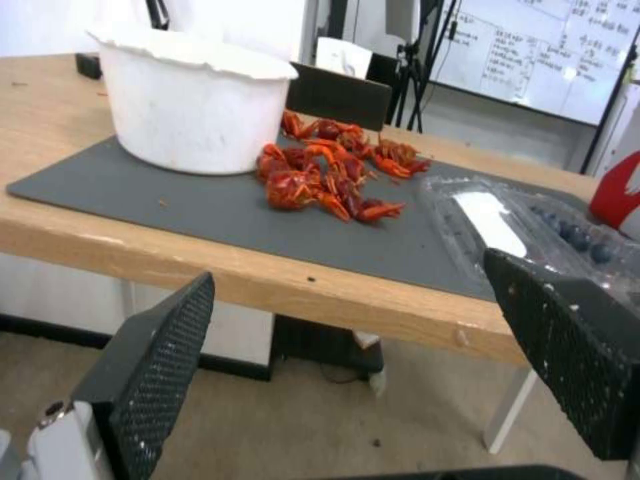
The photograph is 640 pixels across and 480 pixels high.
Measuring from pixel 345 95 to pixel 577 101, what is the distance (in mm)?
2708

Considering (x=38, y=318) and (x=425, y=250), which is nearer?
(x=425, y=250)

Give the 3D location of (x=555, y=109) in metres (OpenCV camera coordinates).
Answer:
(1.866, -0.789, 2.544)

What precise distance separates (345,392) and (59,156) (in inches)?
41.70

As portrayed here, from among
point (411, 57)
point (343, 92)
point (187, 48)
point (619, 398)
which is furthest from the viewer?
point (411, 57)

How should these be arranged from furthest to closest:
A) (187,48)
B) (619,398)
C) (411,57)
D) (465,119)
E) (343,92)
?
(465,119) > (411,57) > (343,92) > (187,48) > (619,398)

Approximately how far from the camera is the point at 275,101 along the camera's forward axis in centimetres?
40.3

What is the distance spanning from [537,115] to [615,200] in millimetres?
2668

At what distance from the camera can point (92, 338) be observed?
1.161 meters

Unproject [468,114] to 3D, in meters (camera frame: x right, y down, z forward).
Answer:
(1.268, -0.815, 2.751)

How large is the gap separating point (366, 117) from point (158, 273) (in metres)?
0.615

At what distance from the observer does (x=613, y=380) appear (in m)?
0.066

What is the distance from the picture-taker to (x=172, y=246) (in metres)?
0.272

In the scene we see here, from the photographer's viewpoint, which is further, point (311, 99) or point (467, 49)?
point (467, 49)

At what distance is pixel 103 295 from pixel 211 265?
108.1cm

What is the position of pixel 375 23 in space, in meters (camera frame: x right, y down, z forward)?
(0.458, -1.332, 2.631)

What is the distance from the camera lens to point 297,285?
0.845 feet

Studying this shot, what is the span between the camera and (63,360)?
111.2cm

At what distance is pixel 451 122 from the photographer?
109.98 inches

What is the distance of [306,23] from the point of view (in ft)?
2.703

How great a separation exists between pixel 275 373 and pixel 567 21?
2.775 meters

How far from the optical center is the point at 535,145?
9.157 ft

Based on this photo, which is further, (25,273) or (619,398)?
(25,273)
